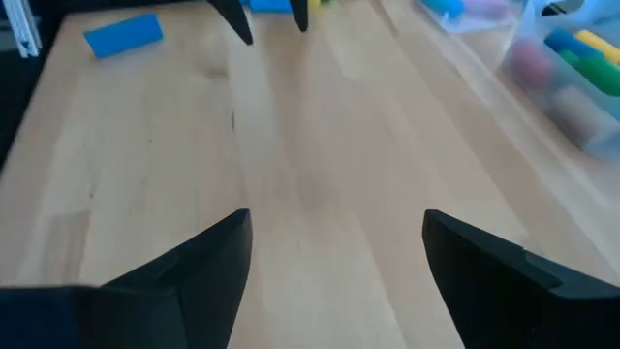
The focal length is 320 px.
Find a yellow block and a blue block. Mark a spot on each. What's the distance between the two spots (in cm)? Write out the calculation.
Yellow block: pixel (584, 34), depth ~ 39.4 cm
Blue block: pixel (132, 33), depth ~ 41.9 cm
Offset across the image ~ 58.6 cm
Depth offset = 41.9 - 39.4 = 2.5 cm
Total distance = sqrt(offset across the image**2 + depth offset**2) = sqrt(58.6**2 + 2.5**2) = 58.7 cm
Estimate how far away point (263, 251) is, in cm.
26.4
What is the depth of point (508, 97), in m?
0.377
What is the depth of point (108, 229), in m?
0.274
